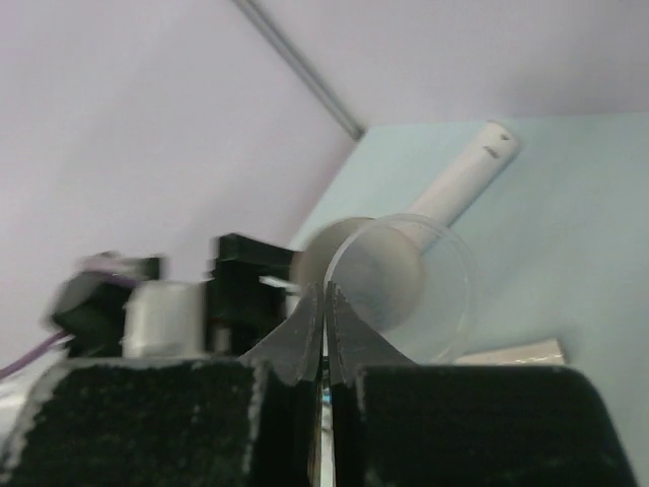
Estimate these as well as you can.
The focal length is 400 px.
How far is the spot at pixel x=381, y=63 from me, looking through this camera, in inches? Somewhere near 28.7 inches.
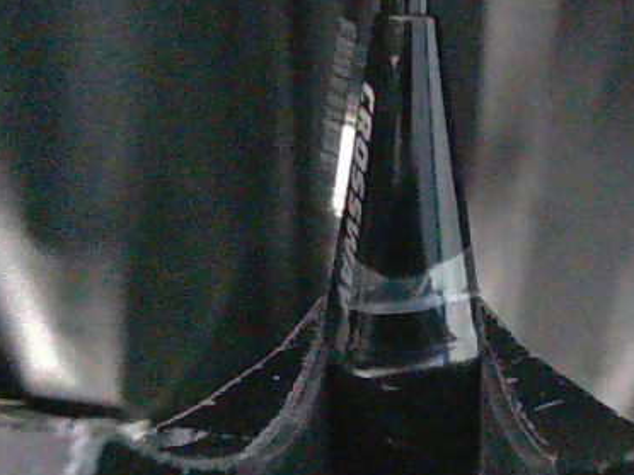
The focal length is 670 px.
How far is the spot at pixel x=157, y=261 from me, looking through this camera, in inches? Somewhere near 8.3 inches.
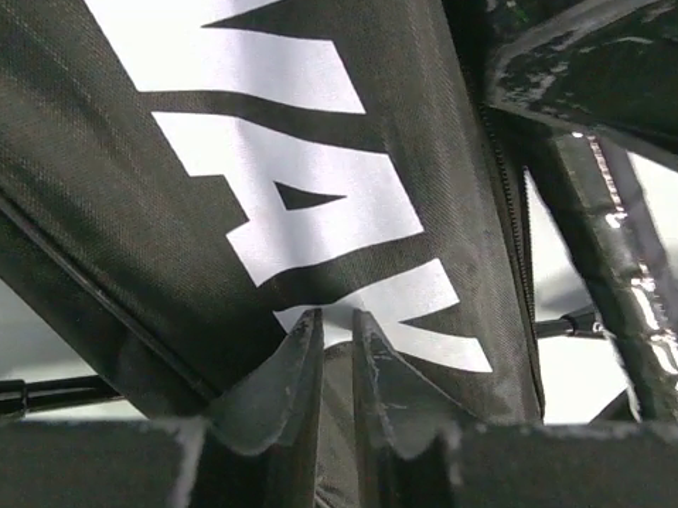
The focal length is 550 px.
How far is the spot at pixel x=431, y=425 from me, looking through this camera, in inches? Somewhere near 3.0 inches.
